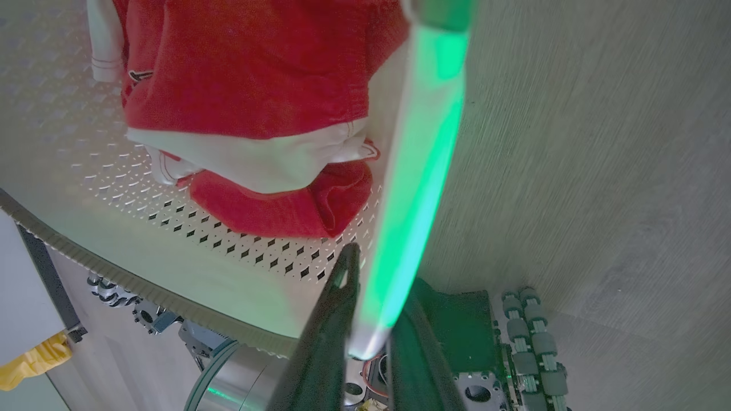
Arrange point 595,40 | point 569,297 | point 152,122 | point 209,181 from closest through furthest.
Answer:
1. point 152,122
2. point 209,181
3. point 595,40
4. point 569,297

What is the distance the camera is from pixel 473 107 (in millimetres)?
333

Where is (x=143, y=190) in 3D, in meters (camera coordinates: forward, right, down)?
(0.221, -0.175, -0.011)

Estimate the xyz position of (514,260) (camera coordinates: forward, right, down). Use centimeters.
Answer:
(38.0, 20.7, 7.8)

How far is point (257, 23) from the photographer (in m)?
0.150

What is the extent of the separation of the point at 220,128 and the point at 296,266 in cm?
10.4

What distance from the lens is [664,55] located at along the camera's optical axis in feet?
0.851

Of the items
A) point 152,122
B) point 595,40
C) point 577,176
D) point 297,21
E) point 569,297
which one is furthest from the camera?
point 569,297

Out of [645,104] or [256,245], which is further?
[645,104]

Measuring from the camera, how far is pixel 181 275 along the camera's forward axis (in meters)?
0.197

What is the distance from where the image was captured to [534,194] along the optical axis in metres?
0.345

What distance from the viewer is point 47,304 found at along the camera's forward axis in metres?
0.895

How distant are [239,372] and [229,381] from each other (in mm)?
11

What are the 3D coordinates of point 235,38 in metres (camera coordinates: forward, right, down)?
(0.154, -0.070, -0.092)

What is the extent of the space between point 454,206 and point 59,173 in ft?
1.292

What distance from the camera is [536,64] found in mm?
298

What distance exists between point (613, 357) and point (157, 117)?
1.971 feet

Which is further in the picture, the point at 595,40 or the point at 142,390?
the point at 142,390

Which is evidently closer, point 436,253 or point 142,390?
point 436,253

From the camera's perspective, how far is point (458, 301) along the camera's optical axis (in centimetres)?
39.6

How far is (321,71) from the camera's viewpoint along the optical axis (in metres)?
0.159

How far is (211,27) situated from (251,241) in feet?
0.459

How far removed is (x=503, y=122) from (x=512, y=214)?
0.386ft
